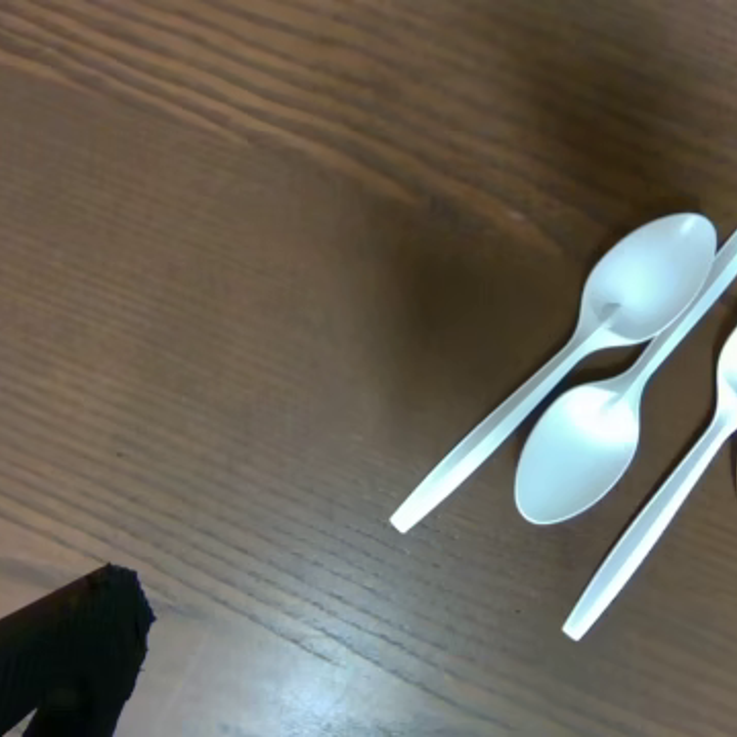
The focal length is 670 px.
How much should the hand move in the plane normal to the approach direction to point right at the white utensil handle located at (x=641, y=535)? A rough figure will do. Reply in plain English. Move the gripper 3 inches to the right and 4 inches down.
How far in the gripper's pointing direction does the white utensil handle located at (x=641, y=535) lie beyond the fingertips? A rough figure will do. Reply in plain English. Roughly 5 inches.
